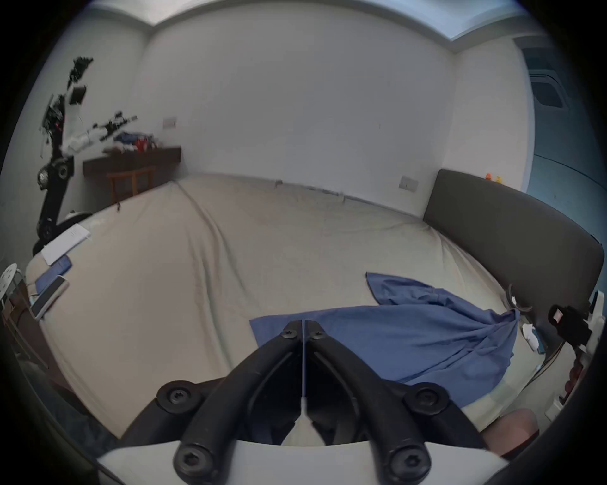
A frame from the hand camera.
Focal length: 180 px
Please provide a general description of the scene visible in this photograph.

The photograph shows a bedroom with a large bed covered by a wrinkled beige sheet, upon which a piece of blue fabric lies near a grey headboard. A black and white robotic arm stands on the left, and a brown desk with a stool is situated near the far wall. Black gripper jaws occupy the lower foreground.

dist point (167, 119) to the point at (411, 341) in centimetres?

About 209.9 centimetres.

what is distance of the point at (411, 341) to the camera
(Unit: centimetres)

About 26.5 centimetres.

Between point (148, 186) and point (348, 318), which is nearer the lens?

Point (348, 318).

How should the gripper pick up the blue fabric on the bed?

It should pinch the fabric gently at an edge or corner and lift it slowly.

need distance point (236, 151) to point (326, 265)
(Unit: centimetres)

About 124.4 centimetres.

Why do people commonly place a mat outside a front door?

It allows people to wipe dirt and moisture from their shoes before entering.

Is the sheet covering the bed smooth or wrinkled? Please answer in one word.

Wrinkled

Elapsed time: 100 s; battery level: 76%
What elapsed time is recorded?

100 seconds

